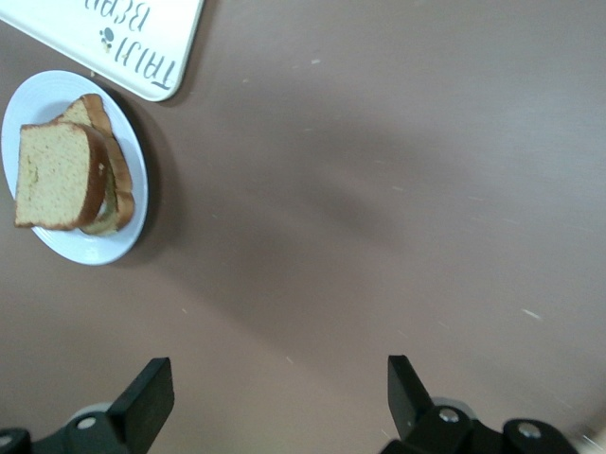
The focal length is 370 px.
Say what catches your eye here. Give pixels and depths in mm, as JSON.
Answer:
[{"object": "plate", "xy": [94, 248], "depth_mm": 434}]

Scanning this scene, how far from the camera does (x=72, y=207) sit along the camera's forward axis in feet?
1.15

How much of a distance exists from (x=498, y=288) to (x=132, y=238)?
1.233 ft

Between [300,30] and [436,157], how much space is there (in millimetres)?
165

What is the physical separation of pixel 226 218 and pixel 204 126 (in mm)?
100

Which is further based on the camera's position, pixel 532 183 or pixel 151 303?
pixel 151 303

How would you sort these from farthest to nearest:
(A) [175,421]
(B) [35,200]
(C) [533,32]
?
(A) [175,421], (B) [35,200], (C) [533,32]

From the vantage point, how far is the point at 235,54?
351 mm

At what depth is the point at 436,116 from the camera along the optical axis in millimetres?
305

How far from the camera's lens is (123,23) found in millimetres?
380

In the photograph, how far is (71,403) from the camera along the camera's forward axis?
1.889 feet

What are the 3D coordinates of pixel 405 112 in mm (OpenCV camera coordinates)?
(86, -100, 312)

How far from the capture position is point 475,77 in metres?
0.29

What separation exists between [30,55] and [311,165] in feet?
1.24

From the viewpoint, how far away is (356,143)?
0.33 m

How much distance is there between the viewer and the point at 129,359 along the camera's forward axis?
1.651 feet

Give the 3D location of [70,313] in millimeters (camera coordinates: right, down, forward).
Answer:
(-338, 123, 524)

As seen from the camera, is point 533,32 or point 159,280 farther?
point 159,280
